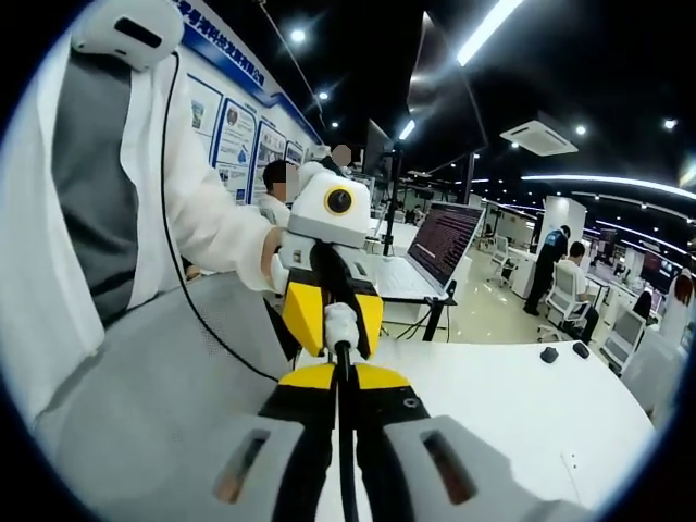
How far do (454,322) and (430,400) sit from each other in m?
2.25

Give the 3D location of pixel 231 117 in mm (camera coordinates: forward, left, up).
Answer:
(1721, 1144, 1422)

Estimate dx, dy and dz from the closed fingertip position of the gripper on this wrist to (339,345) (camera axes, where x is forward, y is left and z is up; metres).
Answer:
(-0.003, 0.008, 0.015)

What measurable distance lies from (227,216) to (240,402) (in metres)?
0.29

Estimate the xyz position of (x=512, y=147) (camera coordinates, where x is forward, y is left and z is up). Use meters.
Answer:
(3.035, -3.067, 2.132)

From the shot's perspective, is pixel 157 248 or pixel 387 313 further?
pixel 387 313

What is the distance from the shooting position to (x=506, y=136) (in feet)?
7.90

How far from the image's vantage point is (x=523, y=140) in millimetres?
2253

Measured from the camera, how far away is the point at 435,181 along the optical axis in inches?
178.81

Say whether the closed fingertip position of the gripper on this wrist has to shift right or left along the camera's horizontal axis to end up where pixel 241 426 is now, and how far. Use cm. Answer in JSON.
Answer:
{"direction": "left", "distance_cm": 3.4}

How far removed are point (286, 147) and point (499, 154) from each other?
13.807 feet

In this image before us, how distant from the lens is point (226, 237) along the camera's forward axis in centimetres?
30.1

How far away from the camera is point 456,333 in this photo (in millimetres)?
2132

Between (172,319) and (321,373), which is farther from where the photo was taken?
(172,319)

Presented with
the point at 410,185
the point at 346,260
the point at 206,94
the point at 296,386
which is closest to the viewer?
the point at 296,386

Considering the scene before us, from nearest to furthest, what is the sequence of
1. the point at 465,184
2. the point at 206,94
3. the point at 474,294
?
the point at 465,184 → the point at 206,94 → the point at 474,294

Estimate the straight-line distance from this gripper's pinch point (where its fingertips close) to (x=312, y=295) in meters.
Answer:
0.05

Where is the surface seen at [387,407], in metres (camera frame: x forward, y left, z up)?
(0.067, -0.014, -0.050)

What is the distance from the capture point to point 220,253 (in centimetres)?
30.3

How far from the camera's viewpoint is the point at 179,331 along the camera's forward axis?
8.92 inches

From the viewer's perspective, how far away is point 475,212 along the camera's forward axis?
20.33 inches

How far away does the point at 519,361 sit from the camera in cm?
50.5

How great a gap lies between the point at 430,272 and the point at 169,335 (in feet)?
2.08

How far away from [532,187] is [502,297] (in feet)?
11.11

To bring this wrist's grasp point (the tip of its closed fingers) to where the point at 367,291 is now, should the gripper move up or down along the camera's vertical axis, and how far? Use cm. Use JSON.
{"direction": "up", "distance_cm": 4.0}

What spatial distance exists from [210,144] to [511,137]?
378.1cm

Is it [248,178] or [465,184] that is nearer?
[465,184]
